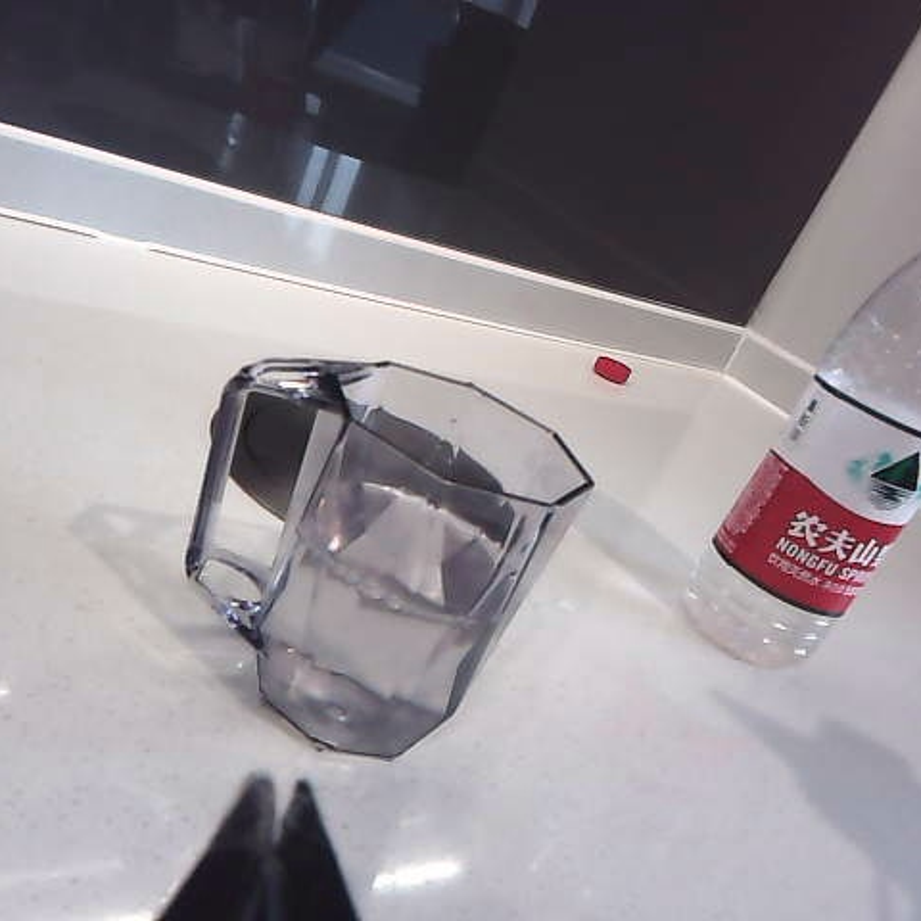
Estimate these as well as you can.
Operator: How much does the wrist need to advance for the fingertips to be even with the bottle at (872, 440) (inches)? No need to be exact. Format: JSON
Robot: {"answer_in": 10}
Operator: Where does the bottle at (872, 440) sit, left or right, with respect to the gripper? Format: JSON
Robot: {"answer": "right"}
